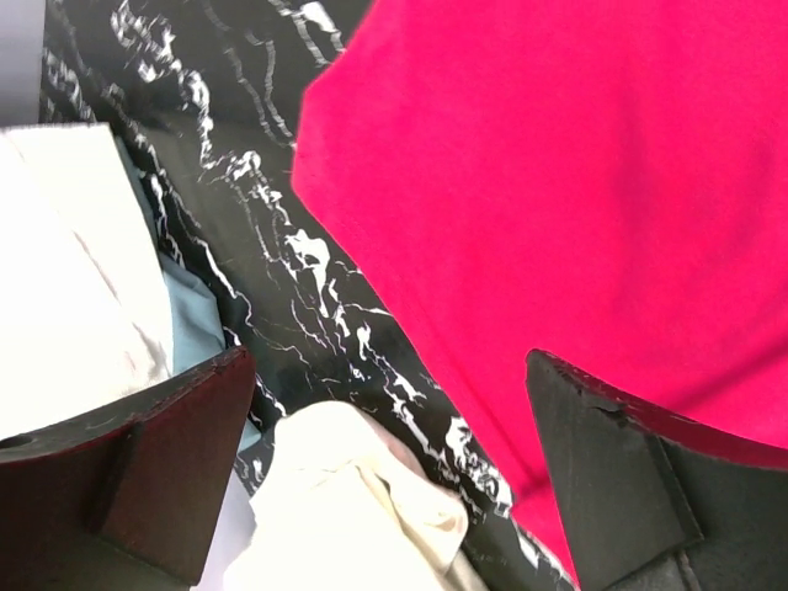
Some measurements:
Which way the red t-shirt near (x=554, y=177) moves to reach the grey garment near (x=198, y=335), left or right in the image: left.
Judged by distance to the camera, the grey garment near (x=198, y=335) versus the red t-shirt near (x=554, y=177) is farther.
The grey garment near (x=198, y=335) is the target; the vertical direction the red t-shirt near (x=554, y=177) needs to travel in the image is down.
